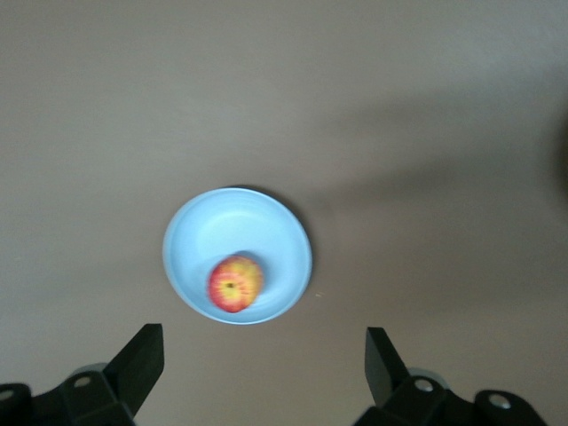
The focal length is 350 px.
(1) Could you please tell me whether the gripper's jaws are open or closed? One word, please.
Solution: Open
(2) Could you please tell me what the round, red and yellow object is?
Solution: An apple
(3) Does the apple at <235, 282> surpass 9.6 centimetres in width?
Solution: no
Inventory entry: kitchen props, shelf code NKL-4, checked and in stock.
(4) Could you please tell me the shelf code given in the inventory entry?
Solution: NKL-4
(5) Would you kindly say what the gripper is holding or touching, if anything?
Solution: Nothing at the moment
